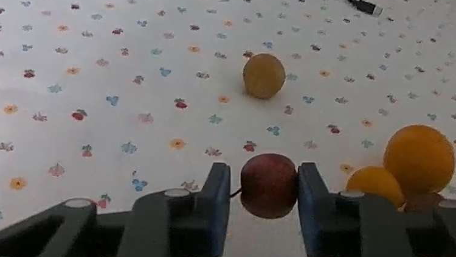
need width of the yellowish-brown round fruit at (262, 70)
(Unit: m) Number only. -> 0.024
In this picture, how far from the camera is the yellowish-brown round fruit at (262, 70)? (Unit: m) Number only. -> 0.258
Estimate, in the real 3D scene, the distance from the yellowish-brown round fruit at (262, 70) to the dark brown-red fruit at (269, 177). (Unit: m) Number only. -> 0.125
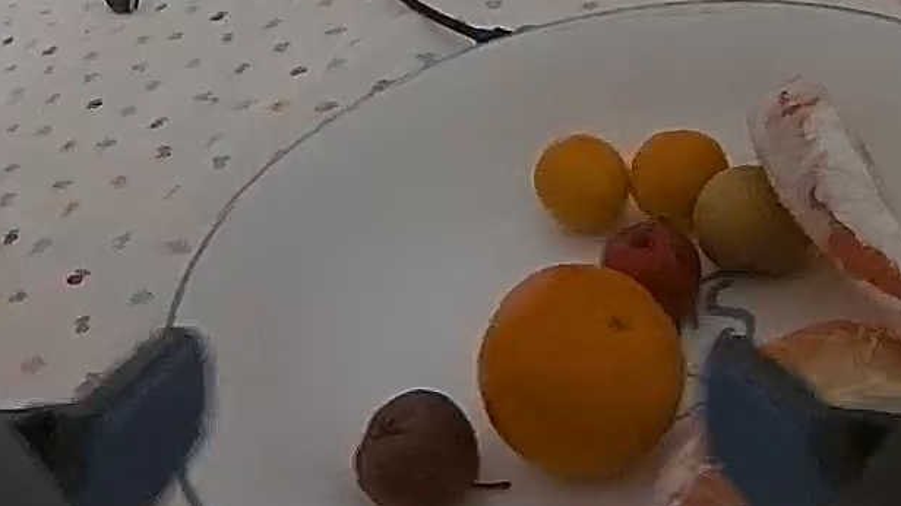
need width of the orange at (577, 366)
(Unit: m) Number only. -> 0.040
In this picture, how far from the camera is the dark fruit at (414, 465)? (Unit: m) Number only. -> 0.198
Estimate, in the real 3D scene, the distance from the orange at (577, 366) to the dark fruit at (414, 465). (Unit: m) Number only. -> 0.036
